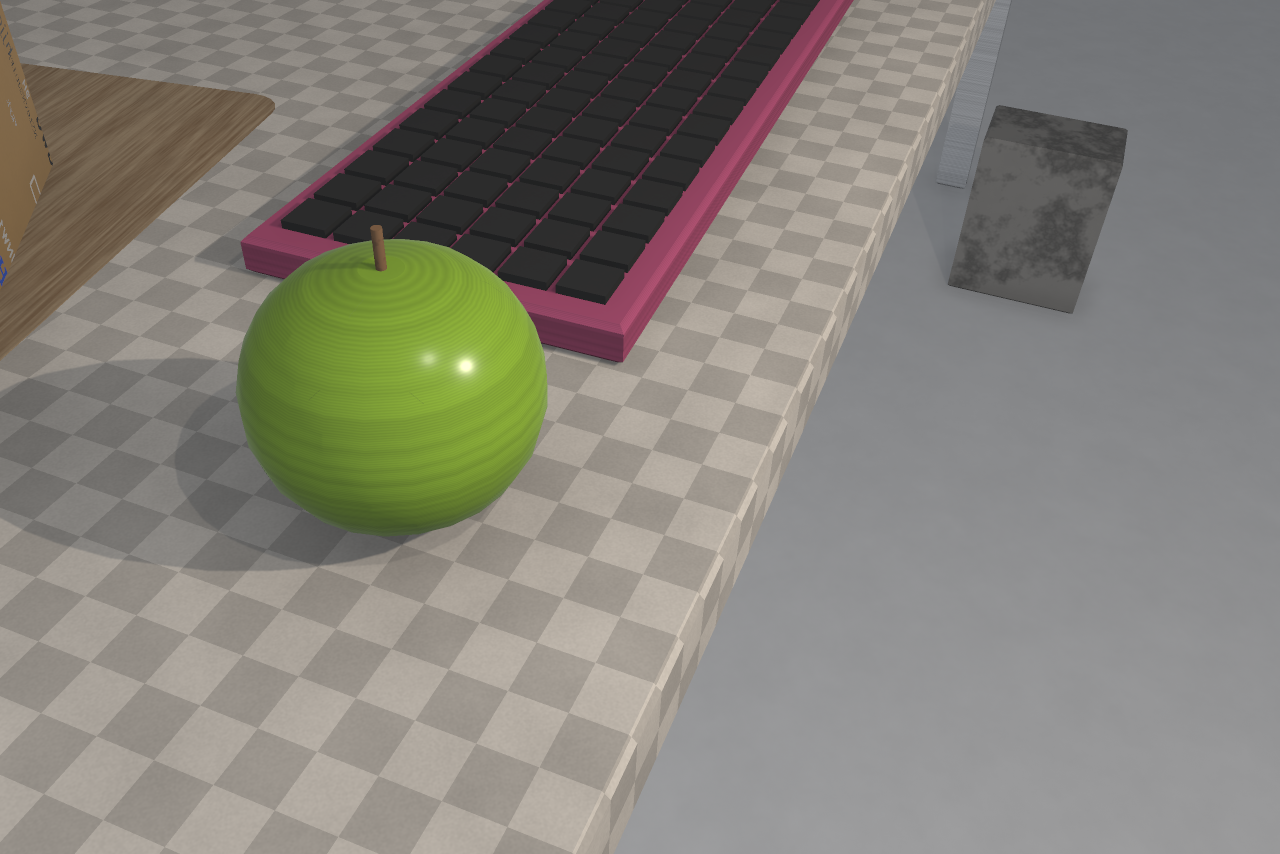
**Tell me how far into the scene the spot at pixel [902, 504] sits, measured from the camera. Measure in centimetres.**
134

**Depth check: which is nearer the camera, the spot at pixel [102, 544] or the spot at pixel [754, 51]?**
spot at pixel [102, 544]

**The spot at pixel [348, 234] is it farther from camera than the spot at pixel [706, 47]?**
Nope

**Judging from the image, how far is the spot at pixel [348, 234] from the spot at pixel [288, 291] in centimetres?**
11

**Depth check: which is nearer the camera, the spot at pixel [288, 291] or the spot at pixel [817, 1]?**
spot at pixel [288, 291]

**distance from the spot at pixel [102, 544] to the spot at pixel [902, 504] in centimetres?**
115

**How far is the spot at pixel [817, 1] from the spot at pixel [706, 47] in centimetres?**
9

